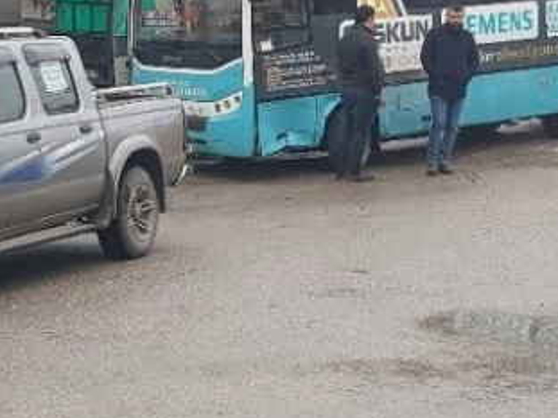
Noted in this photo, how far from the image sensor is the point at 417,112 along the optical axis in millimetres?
17728

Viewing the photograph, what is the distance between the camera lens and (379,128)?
57.0 ft

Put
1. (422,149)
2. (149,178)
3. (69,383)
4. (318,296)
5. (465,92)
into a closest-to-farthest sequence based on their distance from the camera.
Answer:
(69,383) < (318,296) < (149,178) < (465,92) < (422,149)

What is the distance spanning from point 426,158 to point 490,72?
1.41m

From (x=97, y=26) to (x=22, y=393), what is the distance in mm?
15224

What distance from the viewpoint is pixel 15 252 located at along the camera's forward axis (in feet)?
36.5

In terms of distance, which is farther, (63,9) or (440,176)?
(63,9)

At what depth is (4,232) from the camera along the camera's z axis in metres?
9.90

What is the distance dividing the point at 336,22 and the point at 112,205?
20.7 ft

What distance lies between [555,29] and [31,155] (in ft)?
34.5

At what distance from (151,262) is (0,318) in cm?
229

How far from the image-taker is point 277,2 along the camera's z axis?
16.3m

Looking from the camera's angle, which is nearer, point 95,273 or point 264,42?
point 95,273

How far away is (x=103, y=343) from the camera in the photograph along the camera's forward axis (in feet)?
28.3

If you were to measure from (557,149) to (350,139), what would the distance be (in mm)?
3807

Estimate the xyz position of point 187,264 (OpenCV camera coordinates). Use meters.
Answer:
(-0.72, 0.44, 11.38)

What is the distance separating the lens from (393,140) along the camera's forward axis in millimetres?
17995

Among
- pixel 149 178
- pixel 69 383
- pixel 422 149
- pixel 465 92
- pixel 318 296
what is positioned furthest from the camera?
pixel 422 149

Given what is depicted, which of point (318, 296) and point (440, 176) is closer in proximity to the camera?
point (318, 296)

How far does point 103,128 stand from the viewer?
11070 mm

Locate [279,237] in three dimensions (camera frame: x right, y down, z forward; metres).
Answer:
(0.00, 0.25, 12.62)

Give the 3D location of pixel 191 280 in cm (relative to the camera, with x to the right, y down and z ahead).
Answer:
(-65, 53, 1067)

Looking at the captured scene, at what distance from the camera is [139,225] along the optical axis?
38.4 ft
